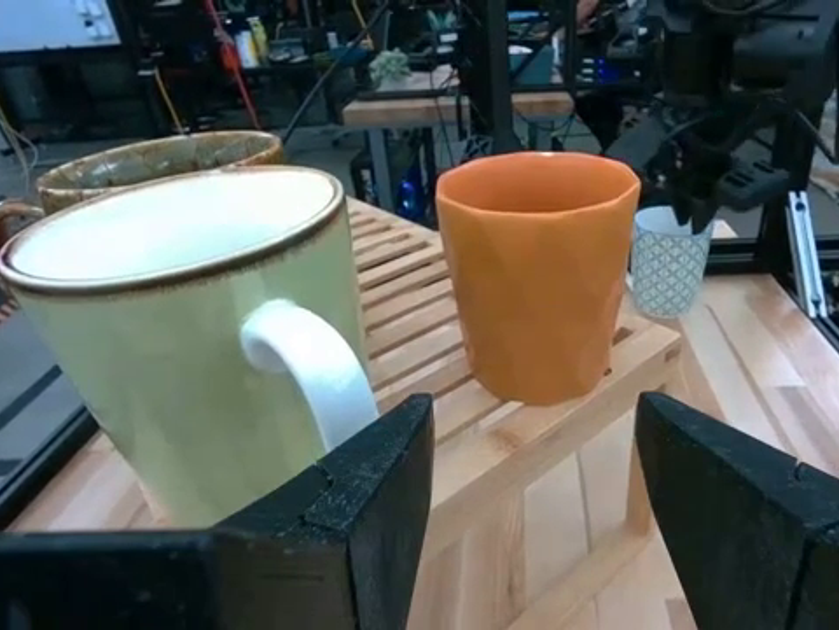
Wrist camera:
Query: If the gripper were lined up over the orange mug @ 535,303 but meant to reach the cream mug @ 182,280, which way should it shift in the image, left or right? Return JSON.
Result: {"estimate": "left"}
Query: If the wrist camera rolled 180 degrees about its lens axis, on which side of the cream mug @ 182,280 would the orange mug @ 535,303 appear, right or left? Return JSON.
Result: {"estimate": "left"}
Query: If the next step is grabbing the handle @ 294,343, which way, left or right in the camera image, should the gripper head? Return JSON.
Result: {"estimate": "left"}
